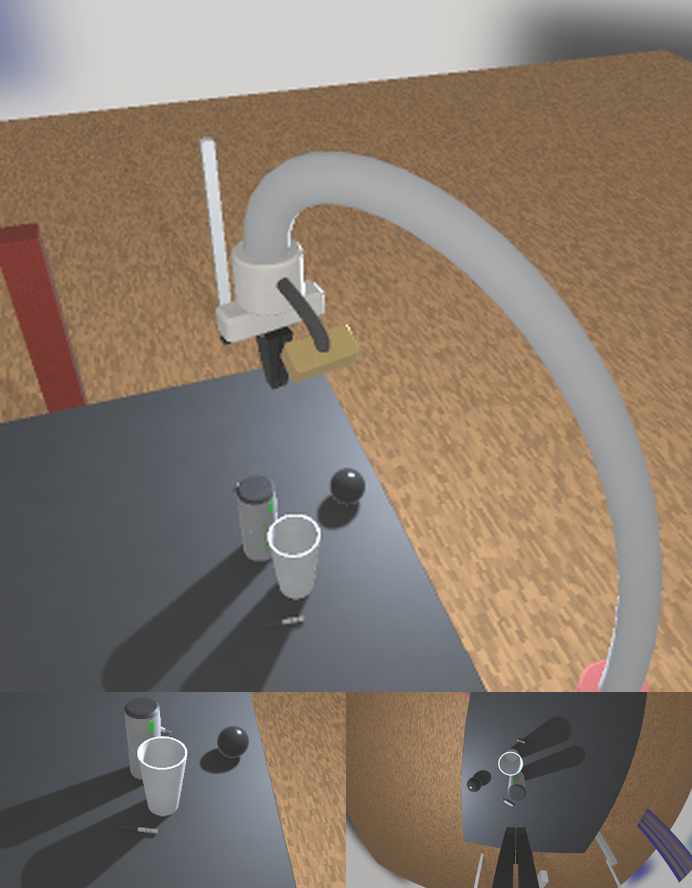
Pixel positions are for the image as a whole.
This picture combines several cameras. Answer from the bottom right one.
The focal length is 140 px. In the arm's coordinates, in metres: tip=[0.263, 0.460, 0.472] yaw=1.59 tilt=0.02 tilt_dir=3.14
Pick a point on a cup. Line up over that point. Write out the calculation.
Cup: at (510, 762)
Where the gripper would land: (516, 752)
Gap right in the picture ≈ -0.020 m
Gap up in the picture ≈ -0.035 m
Picture right, in the arm's axes = (cos(yaw), sin(yaw)) = (cos(1.59), sin(1.59)) = (-0.019, 1.000)
Picture up, in the arm's axes = (-sin(yaw), cos(yaw)) = (-1.000, -0.019)
Move = gap right · picture right + gap up · picture up = -0.020 · (-0.019, 1.000) + (-0.035) · (-1.000, -0.019) = (0.035, -0.019) m
Goal = tip + move = (0.263, 0.460) + (0.035, -0.019) = (0.298, 0.441) m
Distance to move = √(0.035² + (-0.019)²) = 0.040 m
Lined up before moving (within 0.02 m)? 0.040 ≥ 0.02, so no
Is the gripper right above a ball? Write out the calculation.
Ball: at (474, 784)
Where the gripper would land: (516, 752)
Gap right in the picture ≈ -0.147 m
Gap up in the picture ≈ -0.102 m
Picture right, in the arm's axes = (cos(yaw), sin(yaw)) = (cos(1.59), sin(1.59)) = (-0.019, 1.000)
Picture up, in the arm's axes = (-sin(yaw), cos(yaw)) = (-1.000, -0.019)
Move = gap right · picture right + gap up · picture up = -0.147 · (-0.019, 1.000) + (-0.102) · (-1.000, -0.019) = (0.105, -0.145) m
Goal = tip + move = (0.263, 0.460) + (0.105, -0.145) = (0.368, 0.315) m
Distance to move = √(0.105² + (-0.145)²) = 0.179 m
Lined up (within 0.02 m)? 0.179 ≥ 0.02, so no
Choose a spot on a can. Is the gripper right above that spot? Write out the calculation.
Can: at (516, 786)
Where the gripper would land: (516, 752)
Gap right in the picture ≈ 0.003 m
Gap up in the picture ≈ -0.072 m
Picture right, in the arm's axes = (cos(yaw), sin(yaw)) = (cos(1.59), sin(1.59)) = (-0.019, 1.000)
Picture up, in the arm's axes = (-sin(yaw), cos(yaw)) = (-1.000, -0.019)
Move = gap right · picture right + gap up · picture up = 0.003 · (-0.019, 1.000) + (-0.072) · (-1.000, -0.019) = (0.072, 0.004) m
Goal = tip + move = (0.263, 0.460) + (0.072, 0.004) = (0.335, 0.464) m
Distance to move = √(0.072² + 0.004²) = 0.072 m
Lined up (within 0.02 m)? 0.072 ≥ 0.02, so no
